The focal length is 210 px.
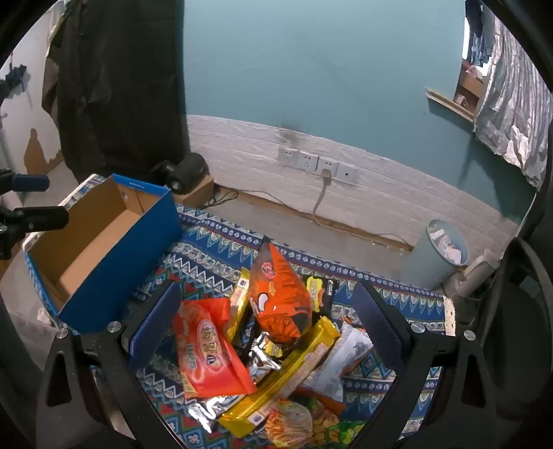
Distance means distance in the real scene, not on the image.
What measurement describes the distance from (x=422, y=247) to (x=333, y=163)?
0.50m

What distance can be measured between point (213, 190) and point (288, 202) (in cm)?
41.7

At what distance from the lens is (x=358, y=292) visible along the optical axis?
0.326 feet

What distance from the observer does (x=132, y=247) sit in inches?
11.69

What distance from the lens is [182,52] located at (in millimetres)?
677

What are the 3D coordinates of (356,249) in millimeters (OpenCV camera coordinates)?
(407, 120, 916)

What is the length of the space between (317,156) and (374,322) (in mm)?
819

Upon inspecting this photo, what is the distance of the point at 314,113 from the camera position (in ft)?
2.32

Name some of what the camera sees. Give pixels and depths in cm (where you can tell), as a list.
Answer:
- white packet (342, 359): 22.8 cm
- long yellow packet (287, 376): 21.9 cm
- flat red-orange packet (207, 359): 21.5 cm
- silver foil wrapper (207, 411)
- puffed orange bag (280, 297): 25.6 cm

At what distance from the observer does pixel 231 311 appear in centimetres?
30.0

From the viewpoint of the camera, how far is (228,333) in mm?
267

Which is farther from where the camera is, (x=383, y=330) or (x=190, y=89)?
(x=190, y=89)

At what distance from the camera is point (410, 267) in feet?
2.43

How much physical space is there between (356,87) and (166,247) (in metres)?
0.75

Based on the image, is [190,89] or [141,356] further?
[190,89]

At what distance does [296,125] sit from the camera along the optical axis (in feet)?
2.51

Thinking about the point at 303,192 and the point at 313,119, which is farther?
the point at 303,192

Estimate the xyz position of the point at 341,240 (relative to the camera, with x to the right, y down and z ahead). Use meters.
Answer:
(0.344, 0.078, 0.948)
